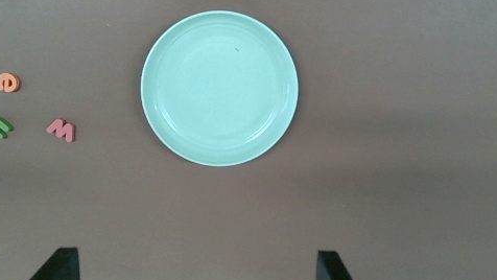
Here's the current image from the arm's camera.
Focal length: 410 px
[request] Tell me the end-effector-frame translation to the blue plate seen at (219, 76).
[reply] In the tool frame, the blue plate seen at (219, 76) is offset from the fingertips by 0.1 in to the right, 2.5 in up and 14.7 in forward.
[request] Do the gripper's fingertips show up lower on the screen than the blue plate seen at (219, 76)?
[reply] Yes.
